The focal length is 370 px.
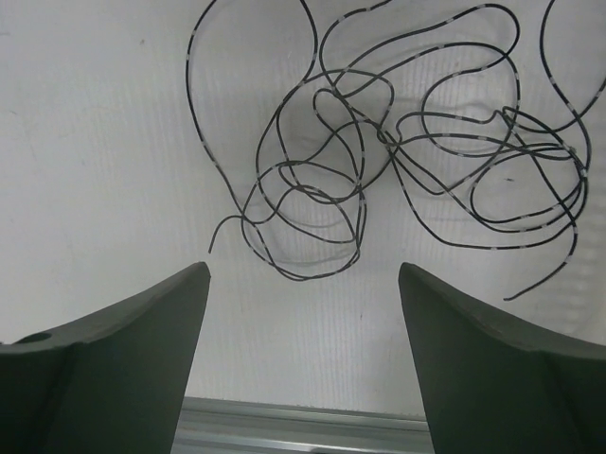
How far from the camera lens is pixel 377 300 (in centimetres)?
23.9

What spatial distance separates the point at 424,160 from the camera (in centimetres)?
20.1

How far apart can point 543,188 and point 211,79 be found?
0.623ft

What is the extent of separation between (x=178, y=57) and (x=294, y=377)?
0.23 m

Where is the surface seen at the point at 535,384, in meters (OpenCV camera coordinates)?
(0.039, 0.025, 0.061)

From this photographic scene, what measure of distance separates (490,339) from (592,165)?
0.17 meters

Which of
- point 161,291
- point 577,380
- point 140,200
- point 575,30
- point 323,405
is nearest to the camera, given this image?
point 577,380

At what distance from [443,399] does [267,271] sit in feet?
0.51

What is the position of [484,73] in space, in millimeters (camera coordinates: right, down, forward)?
(90, -79, 182)

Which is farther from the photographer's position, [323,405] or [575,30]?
[323,405]

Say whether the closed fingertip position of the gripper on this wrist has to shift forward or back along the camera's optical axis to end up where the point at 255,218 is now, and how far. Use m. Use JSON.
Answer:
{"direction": "forward", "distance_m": 0.079}

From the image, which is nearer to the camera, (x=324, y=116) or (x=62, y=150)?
(x=324, y=116)

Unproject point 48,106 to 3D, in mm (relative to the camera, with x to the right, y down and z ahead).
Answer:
(-153, -75, 218)

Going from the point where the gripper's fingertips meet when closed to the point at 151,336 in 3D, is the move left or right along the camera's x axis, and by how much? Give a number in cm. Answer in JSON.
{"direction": "left", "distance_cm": 3.9}

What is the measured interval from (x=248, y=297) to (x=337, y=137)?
121 millimetres

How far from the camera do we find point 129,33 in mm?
197

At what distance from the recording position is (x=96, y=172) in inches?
9.08

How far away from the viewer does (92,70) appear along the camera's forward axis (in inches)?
8.15

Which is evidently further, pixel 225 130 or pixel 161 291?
pixel 225 130

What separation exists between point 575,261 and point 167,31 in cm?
26.1

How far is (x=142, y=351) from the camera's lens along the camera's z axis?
9.1cm

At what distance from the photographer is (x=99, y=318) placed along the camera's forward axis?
0.295ft

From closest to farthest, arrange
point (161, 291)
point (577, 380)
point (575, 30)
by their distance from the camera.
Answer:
point (577, 380) < point (161, 291) < point (575, 30)

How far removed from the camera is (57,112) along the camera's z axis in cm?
21.9

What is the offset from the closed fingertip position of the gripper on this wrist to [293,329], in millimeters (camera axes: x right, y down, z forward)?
(-6, 50, 107)

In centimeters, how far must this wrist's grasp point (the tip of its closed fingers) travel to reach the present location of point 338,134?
9.1

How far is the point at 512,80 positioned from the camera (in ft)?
0.60
